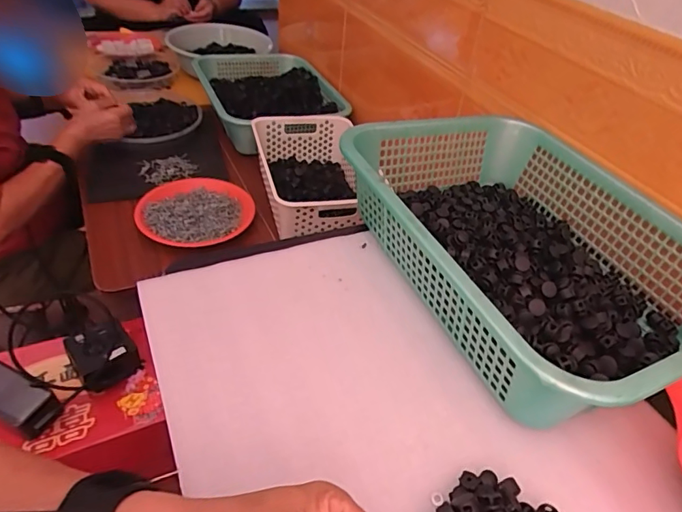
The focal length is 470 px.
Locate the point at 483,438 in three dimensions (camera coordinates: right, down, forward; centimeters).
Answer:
(11.1, 14.0, 36.8)

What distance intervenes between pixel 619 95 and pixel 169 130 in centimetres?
89.5

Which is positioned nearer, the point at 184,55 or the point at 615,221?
the point at 615,221

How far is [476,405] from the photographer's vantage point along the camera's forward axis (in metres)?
0.39

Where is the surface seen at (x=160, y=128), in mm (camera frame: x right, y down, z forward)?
(-399, -287, 1082)

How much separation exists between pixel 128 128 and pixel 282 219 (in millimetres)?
405

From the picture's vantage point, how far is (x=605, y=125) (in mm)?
546

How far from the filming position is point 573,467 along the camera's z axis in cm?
35.4

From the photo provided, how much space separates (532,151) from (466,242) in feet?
0.65

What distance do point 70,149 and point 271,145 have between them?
386 mm

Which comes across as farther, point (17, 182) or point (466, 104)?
point (17, 182)

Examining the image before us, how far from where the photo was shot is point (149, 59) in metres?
1.49

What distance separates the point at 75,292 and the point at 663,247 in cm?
105.4

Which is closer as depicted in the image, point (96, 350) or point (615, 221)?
point (615, 221)

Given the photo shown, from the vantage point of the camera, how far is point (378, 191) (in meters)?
0.46

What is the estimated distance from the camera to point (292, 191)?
0.91 metres

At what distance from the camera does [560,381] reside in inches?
11.73

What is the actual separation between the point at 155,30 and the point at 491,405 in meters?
1.84

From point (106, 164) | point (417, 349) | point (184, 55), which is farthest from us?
point (184, 55)

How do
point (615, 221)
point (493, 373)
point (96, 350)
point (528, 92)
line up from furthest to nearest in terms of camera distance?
point (96, 350) > point (528, 92) > point (615, 221) > point (493, 373)

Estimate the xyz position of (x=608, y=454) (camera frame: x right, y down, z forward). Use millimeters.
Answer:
(207, 153, 360)

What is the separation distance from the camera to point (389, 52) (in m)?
1.15

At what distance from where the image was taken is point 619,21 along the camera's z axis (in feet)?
1.61
